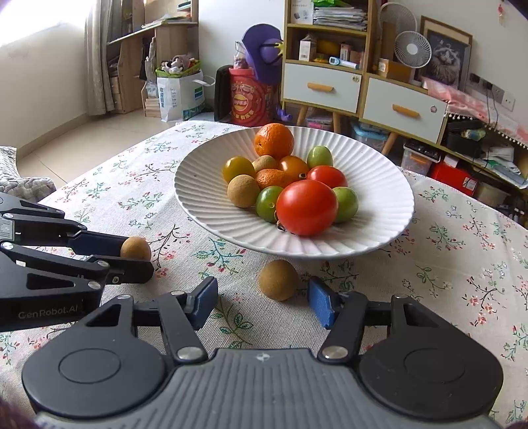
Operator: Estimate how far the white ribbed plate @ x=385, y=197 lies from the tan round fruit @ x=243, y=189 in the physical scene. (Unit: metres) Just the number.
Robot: 0.123
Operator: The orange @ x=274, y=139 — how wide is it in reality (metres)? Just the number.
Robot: 0.039
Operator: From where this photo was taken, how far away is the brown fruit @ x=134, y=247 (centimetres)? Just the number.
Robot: 16.0
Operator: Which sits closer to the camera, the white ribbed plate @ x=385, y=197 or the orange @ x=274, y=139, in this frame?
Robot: white ribbed plate
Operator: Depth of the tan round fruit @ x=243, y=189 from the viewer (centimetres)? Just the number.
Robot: 18.9
